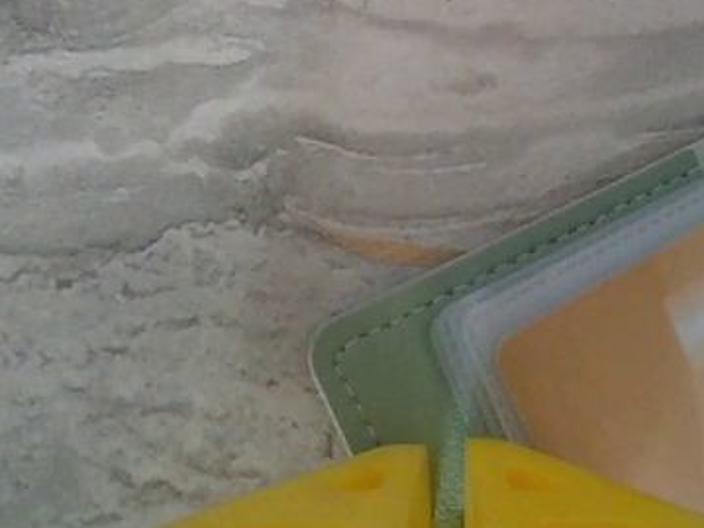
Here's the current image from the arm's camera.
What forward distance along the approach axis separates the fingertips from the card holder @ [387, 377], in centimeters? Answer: 0.7 centimeters
